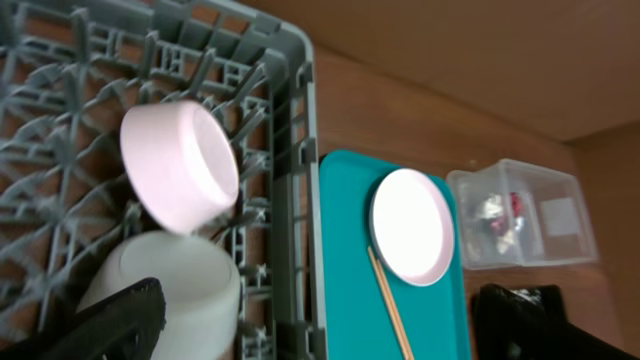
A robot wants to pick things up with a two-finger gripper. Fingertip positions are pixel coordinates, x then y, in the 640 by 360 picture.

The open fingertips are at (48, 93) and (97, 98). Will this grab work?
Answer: Yes

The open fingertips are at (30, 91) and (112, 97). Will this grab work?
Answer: Yes

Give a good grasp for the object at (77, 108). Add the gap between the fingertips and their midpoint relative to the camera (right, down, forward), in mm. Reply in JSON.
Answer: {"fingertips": [[49, 93], [96, 97]], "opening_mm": 36, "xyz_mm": [-233, -81, 303]}

